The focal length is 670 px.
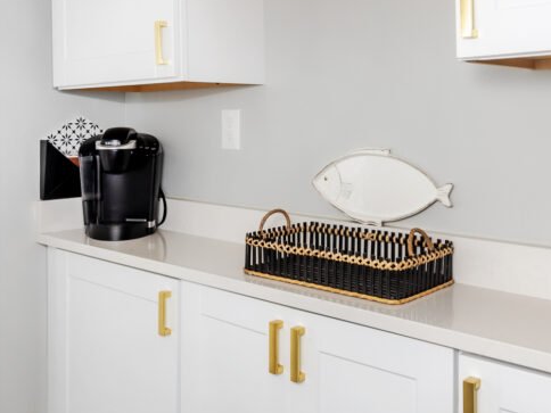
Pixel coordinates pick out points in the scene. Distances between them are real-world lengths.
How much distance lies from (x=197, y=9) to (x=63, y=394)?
1.30 meters

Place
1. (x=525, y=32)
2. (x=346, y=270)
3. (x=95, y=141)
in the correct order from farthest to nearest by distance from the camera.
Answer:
(x=95, y=141), (x=346, y=270), (x=525, y=32)

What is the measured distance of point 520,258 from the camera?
1481 millimetres

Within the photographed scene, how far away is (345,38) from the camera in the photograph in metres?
1.78

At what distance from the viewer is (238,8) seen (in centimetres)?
193

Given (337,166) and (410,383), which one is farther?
(337,166)

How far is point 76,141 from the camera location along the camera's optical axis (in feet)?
7.79

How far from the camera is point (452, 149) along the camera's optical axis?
5.25 feet

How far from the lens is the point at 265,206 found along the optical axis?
204cm

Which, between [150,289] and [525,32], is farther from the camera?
[150,289]

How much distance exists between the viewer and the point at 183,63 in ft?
5.92

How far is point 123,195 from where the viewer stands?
2139 mm

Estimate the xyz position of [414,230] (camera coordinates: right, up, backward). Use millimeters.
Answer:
(332, -53, -1581)

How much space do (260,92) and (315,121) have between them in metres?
0.24

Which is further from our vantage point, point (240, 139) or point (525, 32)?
point (240, 139)

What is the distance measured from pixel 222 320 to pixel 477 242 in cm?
63

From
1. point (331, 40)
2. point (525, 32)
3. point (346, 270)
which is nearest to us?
point (525, 32)

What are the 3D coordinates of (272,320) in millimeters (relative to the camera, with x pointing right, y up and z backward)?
(-3, -247, -1516)

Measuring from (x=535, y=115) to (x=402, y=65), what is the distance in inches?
14.7

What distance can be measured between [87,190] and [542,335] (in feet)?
4.87

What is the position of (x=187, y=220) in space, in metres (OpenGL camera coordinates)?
(-0.29, -0.04, -2.28)

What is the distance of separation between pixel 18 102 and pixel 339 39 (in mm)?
1097

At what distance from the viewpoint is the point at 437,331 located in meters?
1.22
